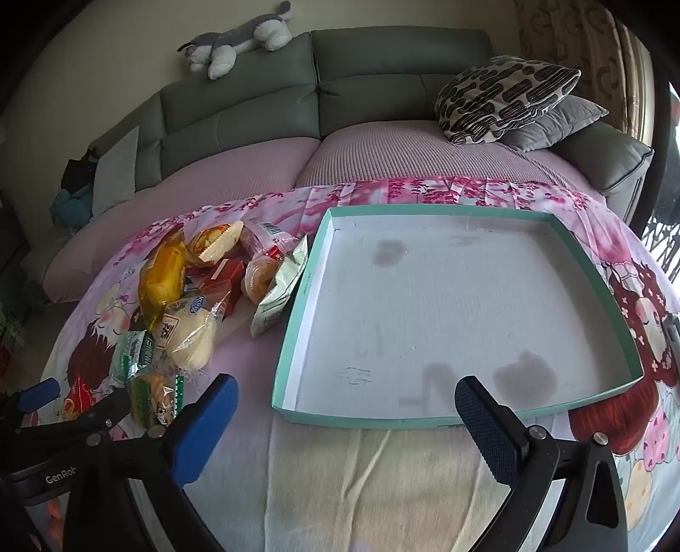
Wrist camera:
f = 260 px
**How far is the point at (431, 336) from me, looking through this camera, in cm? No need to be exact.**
The point at (431, 336) sits about 19 cm away.

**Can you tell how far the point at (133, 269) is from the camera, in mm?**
It's roughly 321 mm from the lens.

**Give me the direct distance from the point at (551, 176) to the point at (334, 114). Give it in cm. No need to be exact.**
76 cm or so.

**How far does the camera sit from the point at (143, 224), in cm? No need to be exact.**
Depth: 52 cm.

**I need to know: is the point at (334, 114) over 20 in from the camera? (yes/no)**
yes

